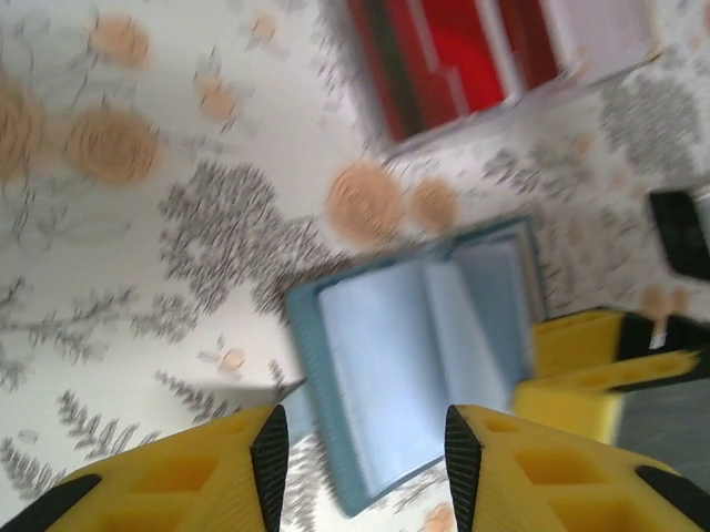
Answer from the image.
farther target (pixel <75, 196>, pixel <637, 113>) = pixel <637, 113>
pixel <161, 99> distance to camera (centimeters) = 16.3
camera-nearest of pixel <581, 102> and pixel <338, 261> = pixel <338, 261>
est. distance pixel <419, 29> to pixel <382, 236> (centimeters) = 9.2
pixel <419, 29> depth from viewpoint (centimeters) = 18.3
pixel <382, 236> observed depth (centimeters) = 20.9
